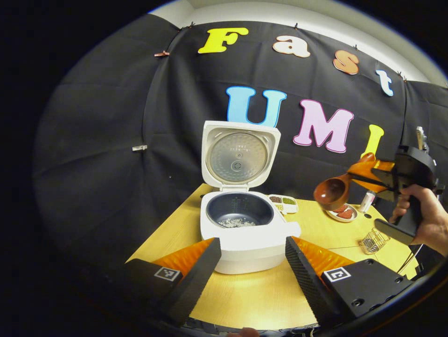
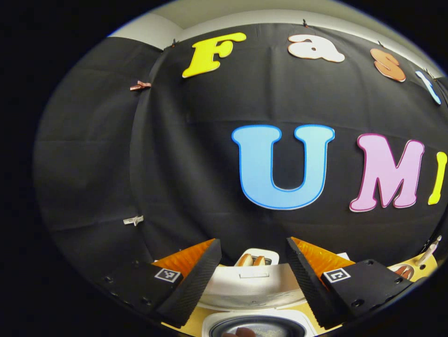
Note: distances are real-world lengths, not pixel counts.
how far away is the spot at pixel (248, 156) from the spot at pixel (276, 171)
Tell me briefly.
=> Somewhere around 0.095 m.
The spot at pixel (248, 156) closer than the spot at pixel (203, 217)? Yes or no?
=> yes
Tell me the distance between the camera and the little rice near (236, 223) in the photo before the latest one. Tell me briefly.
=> 0.480 m.
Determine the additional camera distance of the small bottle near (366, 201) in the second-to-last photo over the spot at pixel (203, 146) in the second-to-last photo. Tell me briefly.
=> Estimated 0.104 m.
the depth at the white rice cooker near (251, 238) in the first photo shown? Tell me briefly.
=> Estimated at 0.271 m.
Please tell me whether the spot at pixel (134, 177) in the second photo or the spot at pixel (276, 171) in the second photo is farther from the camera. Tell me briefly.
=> Farther: the spot at pixel (134, 177) in the second photo
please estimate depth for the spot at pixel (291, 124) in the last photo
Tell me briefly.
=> About 0.382 m from the camera.
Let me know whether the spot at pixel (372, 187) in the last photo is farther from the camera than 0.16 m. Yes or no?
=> yes
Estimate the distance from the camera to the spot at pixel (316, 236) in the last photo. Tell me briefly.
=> Close to 0.373 m.
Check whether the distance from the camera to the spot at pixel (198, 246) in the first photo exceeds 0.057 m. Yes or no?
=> yes
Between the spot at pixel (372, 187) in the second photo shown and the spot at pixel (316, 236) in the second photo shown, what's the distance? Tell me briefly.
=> roughly 0.269 m
